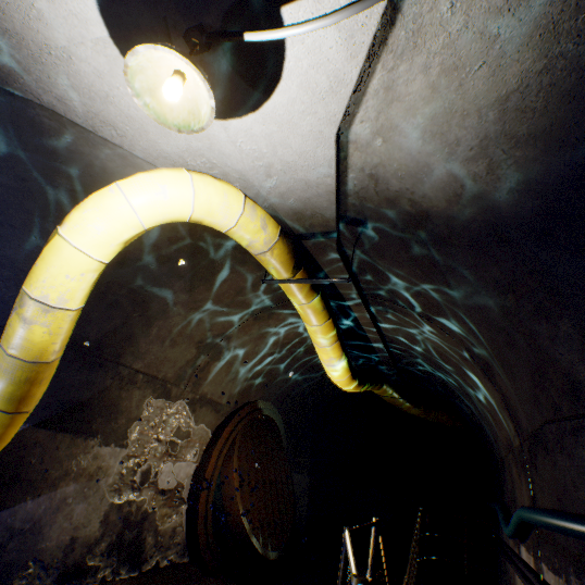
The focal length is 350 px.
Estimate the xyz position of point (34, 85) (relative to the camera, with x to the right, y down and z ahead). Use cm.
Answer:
(-195, -155, 267)

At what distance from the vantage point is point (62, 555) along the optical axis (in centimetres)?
366

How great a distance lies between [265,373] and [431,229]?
4691mm

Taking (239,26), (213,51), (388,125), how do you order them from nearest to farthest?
(239,26), (213,51), (388,125)

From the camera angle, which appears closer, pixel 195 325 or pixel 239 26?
pixel 239 26

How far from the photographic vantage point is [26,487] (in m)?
3.49

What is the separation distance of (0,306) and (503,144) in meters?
4.65

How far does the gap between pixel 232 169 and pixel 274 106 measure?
0.75 metres

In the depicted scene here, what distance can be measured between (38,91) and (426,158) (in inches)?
115

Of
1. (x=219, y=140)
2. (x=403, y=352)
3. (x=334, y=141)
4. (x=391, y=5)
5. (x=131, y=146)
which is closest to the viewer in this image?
(x=391, y=5)

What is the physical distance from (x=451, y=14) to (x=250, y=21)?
1.04 m

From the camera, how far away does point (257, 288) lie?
492 cm

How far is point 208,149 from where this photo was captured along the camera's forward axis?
2882mm

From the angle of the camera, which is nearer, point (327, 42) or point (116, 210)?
point (327, 42)

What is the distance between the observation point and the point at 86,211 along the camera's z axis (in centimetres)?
252

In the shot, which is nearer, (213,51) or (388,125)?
(213,51)

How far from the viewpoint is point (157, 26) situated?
83.4 inches

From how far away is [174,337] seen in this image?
4.78 metres

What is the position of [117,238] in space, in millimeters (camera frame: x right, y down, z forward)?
(-1323, -399, 2627)

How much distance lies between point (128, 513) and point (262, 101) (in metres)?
5.10

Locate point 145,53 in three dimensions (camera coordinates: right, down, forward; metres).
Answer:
(-0.74, -1.18, 1.79)

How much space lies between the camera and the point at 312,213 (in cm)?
333

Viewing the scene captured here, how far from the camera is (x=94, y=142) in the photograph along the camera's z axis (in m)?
3.17
